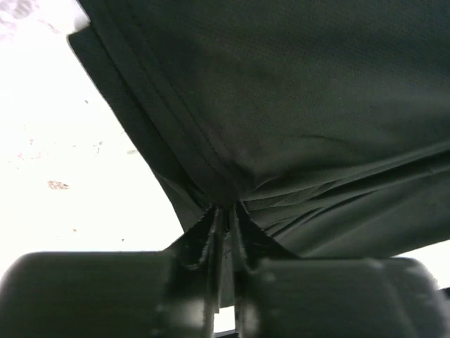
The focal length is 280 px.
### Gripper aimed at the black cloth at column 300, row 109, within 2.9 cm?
no

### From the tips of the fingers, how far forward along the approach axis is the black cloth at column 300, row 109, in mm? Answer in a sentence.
Along the gripper's pointing direction, the black cloth at column 300, row 109 lies ahead of the fingertips by 18 mm.

